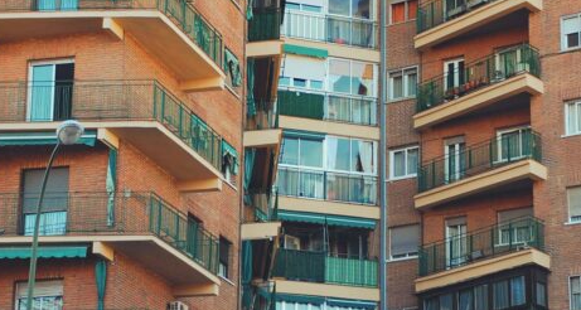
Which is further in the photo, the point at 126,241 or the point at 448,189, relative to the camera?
the point at 448,189

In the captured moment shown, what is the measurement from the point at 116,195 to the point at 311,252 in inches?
676

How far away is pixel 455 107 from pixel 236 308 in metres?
12.0

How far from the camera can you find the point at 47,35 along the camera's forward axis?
48390 mm

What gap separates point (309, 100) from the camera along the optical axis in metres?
65.2

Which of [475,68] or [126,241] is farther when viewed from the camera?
[475,68]

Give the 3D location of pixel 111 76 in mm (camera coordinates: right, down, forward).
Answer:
(-4602, -2026, 47719)

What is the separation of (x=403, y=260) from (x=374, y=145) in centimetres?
452

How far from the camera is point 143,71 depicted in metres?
49.0

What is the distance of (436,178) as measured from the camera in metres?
63.4

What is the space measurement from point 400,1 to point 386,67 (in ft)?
8.46

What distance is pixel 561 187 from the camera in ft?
194

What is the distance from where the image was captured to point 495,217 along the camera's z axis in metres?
61.6

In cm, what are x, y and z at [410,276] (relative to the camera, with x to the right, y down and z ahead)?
(410, 417, 6347)

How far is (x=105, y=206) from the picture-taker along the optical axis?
46611mm

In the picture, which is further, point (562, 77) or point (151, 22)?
point (562, 77)

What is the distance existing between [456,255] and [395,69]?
8.08m

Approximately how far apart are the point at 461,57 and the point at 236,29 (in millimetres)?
10387

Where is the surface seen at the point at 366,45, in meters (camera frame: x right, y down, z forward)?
(2.74, -3.95, 67.04)

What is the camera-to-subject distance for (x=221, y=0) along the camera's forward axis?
56171 mm

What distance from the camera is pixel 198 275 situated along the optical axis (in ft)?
163
